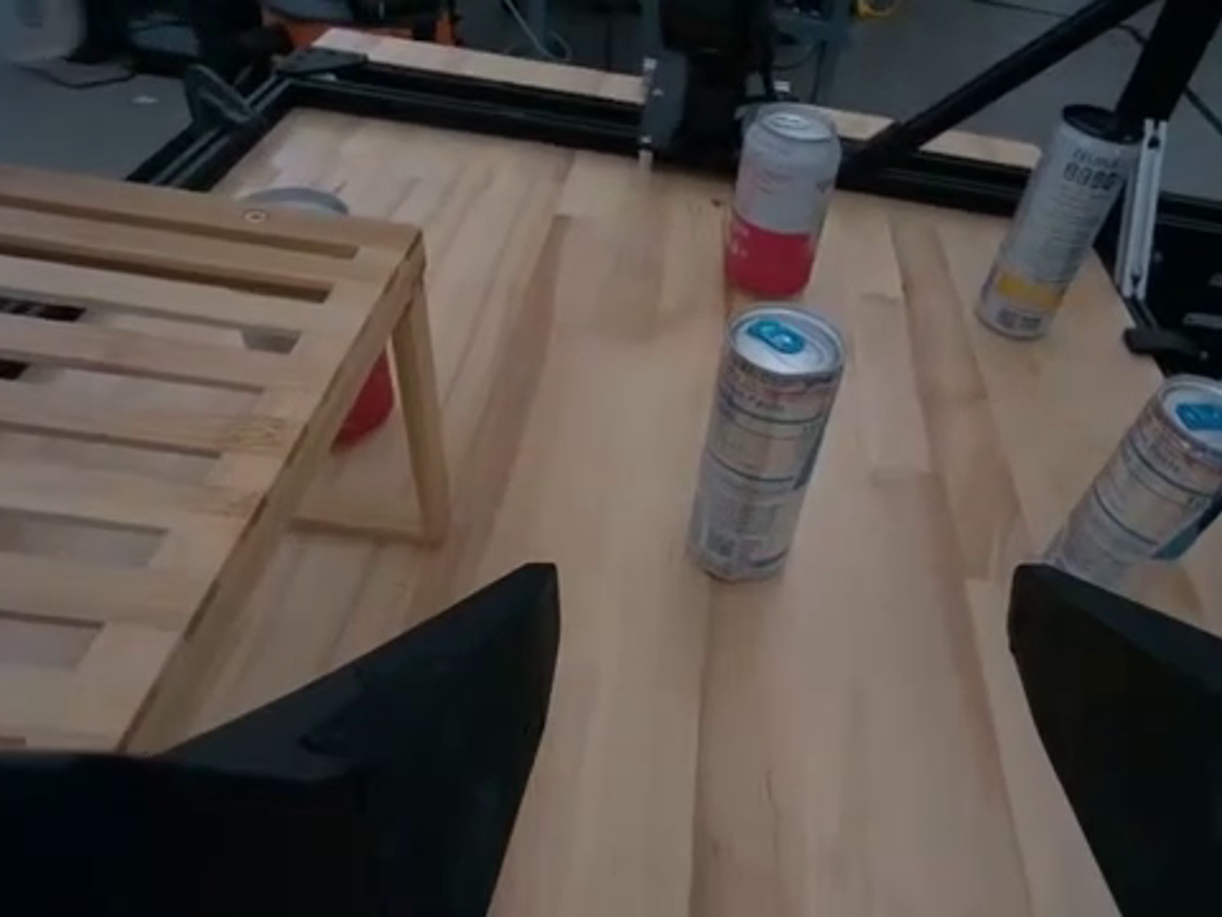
What would you say the width of the white can at pixel (1088, 156) is? No need to be exact.
Something like 6 centimeters.
what is distance of the white can at pixel (1088, 156) to the camera
No need to be exact.
I'd say 52 centimeters.
What size is the white can at pixel (1088, 156) along its longest edge? No need to be exact.
16 centimeters, roughly.
